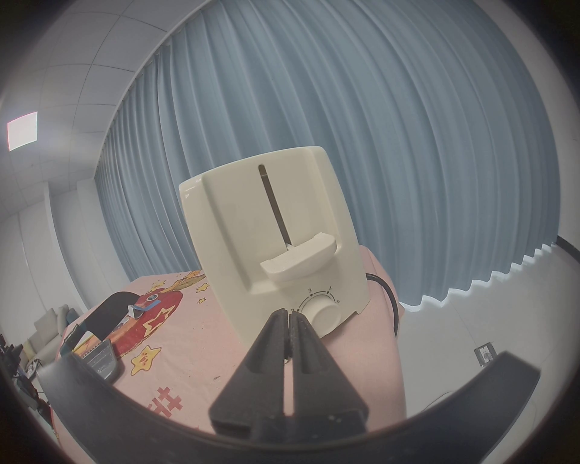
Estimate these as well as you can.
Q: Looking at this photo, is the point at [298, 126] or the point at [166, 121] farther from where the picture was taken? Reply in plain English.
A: The point at [166, 121] lies farther out.
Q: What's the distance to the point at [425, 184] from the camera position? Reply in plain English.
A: Looks like 60.6 cm.
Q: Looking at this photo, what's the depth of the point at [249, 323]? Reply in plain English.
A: 10.3 cm, roughly.
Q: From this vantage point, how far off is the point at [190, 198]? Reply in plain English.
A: Its depth is about 8.7 cm.
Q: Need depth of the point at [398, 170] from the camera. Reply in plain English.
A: 62.6 cm or so.
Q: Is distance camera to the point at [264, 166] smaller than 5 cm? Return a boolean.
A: false
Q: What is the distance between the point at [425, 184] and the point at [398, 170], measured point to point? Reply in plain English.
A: roughly 16.5 cm
